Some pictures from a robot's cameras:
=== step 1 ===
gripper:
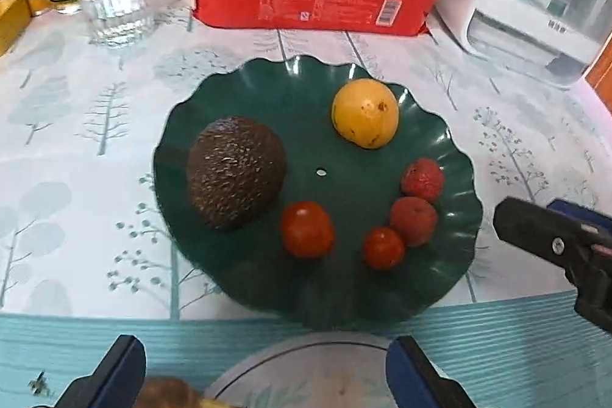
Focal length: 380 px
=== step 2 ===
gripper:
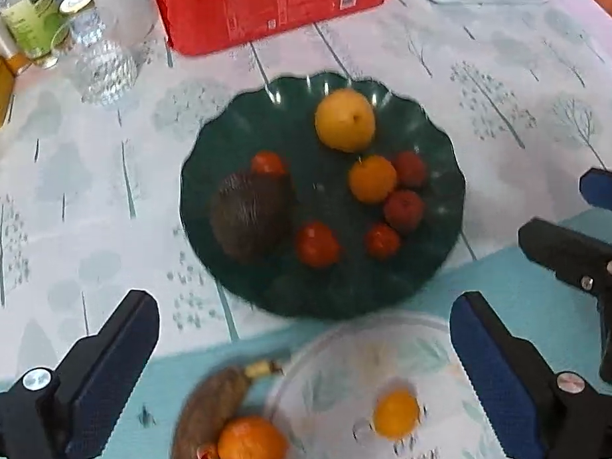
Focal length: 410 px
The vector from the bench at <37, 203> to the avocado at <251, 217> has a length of 25 cm.
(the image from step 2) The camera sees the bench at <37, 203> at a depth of 37 cm.
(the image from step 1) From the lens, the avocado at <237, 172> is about 21 cm away.
